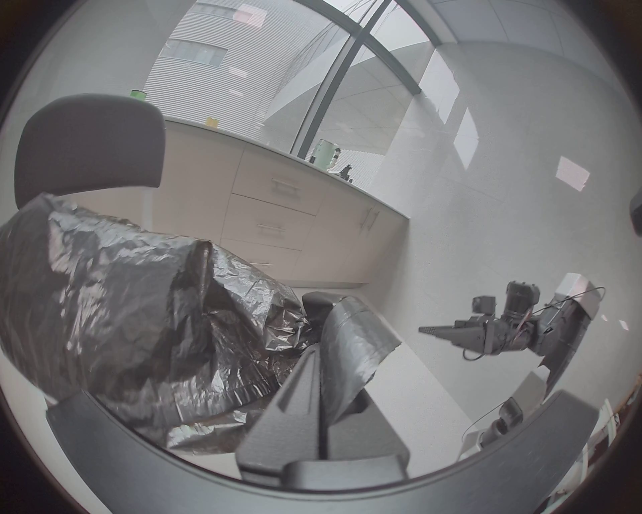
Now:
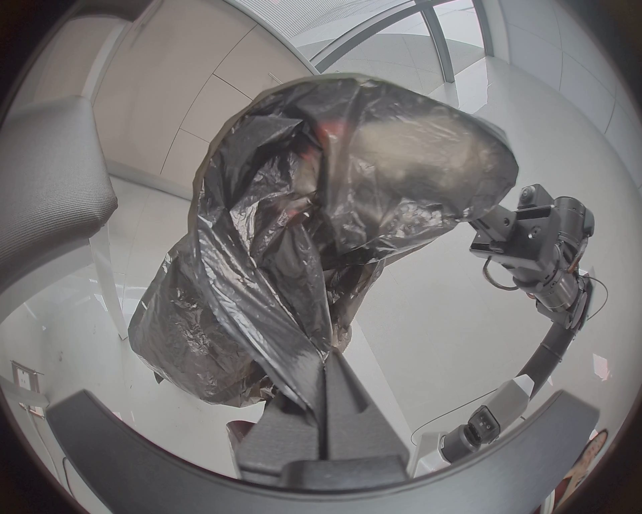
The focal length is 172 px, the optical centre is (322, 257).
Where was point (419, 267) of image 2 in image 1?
[452, 282]
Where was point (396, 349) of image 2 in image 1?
[453, 365]
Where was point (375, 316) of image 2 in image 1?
[426, 339]
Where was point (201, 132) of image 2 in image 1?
[238, 236]
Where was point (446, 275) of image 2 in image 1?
[479, 281]
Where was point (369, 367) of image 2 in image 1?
[431, 388]
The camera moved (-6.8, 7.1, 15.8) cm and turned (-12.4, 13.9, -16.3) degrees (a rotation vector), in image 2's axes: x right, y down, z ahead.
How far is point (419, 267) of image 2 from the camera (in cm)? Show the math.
In image 1: (452, 282)
Lens distortion: too large to triangulate
Depth by eye ≈ 100.8 cm
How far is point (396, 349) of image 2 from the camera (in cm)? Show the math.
In image 1: (453, 365)
Lens distortion: too large to triangulate
Depth by eye ≈ 99.3 cm
